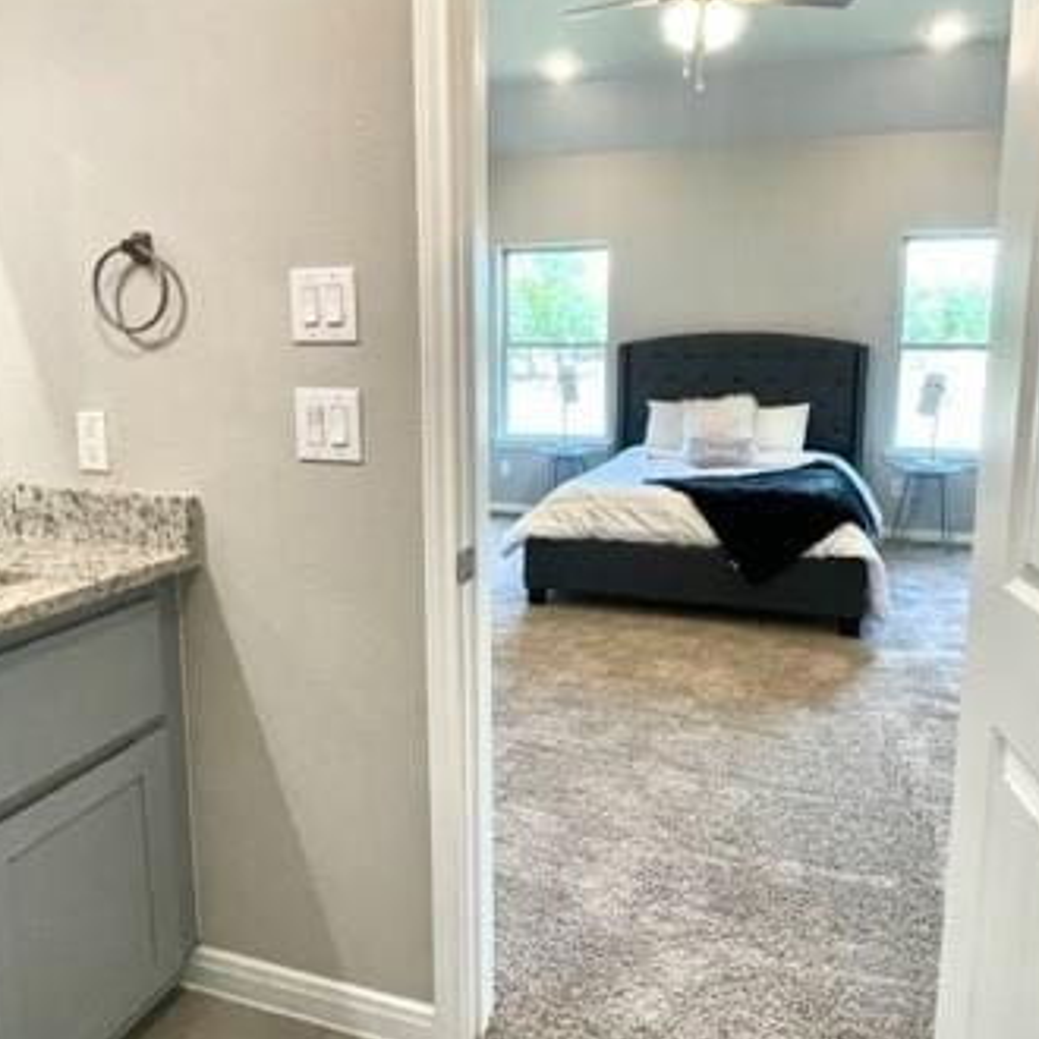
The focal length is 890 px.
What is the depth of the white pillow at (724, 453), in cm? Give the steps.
Edge pixels: (685, 453), (755, 455)
Physical span ≈ 38.0 cm
Apparent span = √((755 − 685)² + (455 − 453)²) = 70 px
Depth = focal length × physical span ÷ apparent span = 890 × 38.0 ÷ 70 = 483.1 cm
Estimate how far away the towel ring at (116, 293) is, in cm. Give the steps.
Edge pixels: (105, 248), (171, 340)
Physical span ≈ 20.1 cm
Apparent span = √((171 − 105)² + (340 − 248)²) = 113 px
Depth = focal length × physical span ÷ apparent span = 890 × 20.1 ÷ 113 = 158.3 cm
